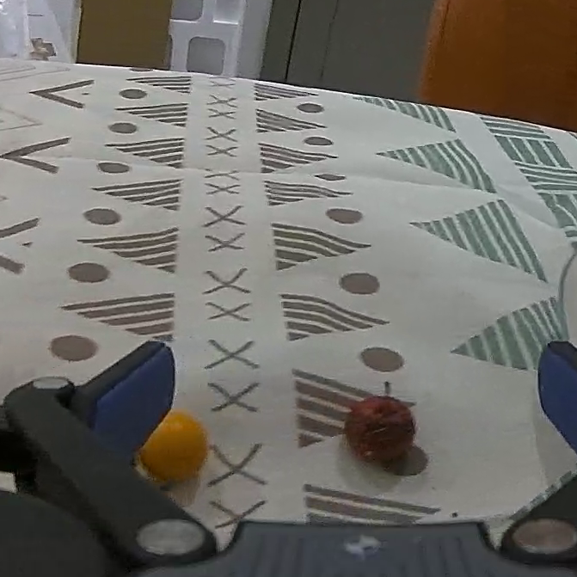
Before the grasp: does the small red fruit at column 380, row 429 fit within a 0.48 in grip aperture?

Nope.

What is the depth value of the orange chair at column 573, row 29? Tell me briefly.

Roughly 29.5 in.

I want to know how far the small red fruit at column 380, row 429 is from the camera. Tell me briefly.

Approximately 8.5 in.

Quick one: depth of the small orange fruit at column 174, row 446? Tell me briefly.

I'd estimate 7.5 in.

